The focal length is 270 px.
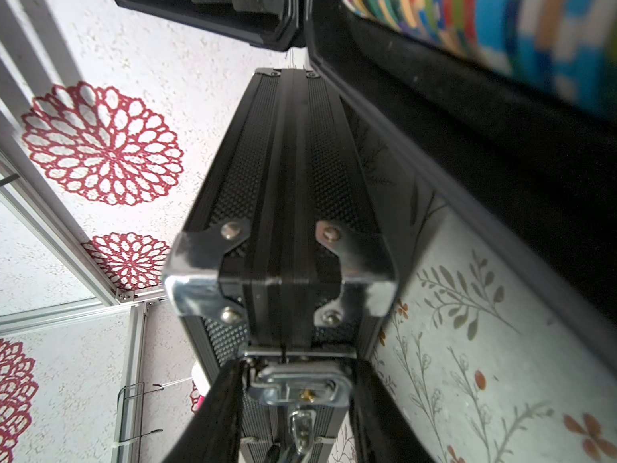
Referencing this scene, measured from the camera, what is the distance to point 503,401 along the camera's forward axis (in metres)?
0.114

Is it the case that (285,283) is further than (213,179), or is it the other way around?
(213,179)

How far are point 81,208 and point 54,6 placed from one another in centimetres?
29.4

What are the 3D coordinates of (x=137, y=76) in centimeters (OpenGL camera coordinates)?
(-23.3, 19.7, -34.9)

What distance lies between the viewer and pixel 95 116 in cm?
36.7

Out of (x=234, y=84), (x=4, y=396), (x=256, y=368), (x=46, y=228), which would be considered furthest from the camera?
(x=4, y=396)

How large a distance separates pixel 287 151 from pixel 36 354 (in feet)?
2.673

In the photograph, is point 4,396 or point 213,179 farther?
point 4,396

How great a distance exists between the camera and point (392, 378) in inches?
8.04

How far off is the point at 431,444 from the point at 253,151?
191 millimetres

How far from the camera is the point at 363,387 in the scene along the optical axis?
0.081m

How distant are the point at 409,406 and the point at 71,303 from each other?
783mm

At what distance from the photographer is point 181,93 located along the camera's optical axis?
380 millimetres

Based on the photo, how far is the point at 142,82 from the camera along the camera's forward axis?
0.355m

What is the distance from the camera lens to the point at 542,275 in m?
0.042

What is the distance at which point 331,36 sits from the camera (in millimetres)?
113

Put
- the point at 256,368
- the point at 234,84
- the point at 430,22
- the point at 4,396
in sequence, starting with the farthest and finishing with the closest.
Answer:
the point at 4,396
the point at 234,84
the point at 256,368
the point at 430,22

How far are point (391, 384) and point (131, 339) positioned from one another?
0.628 meters

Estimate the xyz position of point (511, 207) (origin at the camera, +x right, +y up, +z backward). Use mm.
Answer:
(36, 4, -49)

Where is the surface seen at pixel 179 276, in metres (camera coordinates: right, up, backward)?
(-0.035, -0.011, -0.071)

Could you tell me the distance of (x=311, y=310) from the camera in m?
0.076

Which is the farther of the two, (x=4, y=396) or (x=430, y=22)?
(x=4, y=396)

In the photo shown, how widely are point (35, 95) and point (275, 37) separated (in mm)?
396
